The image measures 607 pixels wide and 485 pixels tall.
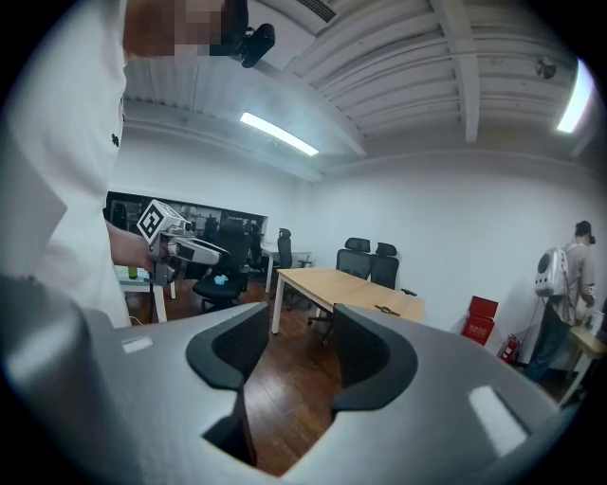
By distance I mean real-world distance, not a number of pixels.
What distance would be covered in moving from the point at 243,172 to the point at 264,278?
185.8 centimetres

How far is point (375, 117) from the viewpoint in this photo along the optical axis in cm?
137.7

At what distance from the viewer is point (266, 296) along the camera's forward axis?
1.788 m

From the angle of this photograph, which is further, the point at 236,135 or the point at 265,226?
the point at 265,226

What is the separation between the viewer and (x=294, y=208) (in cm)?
304.8

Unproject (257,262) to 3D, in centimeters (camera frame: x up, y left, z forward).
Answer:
(-37.0, 79.2, 225.3)

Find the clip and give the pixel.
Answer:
(387, 310)

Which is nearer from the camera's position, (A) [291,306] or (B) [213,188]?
(A) [291,306]

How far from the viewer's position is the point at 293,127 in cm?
178.5

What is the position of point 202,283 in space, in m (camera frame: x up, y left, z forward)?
(-0.373, 0.885, 1.046)

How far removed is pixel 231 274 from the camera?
1.308m

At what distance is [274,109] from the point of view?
4.293 ft

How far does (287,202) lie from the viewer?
2913 mm

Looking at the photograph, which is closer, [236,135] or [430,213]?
[430,213]

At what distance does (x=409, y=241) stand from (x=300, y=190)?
2.263m

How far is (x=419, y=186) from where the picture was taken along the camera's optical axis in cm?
139.9

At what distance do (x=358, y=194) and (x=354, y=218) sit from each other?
367 mm

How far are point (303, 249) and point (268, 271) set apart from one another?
2.854 feet
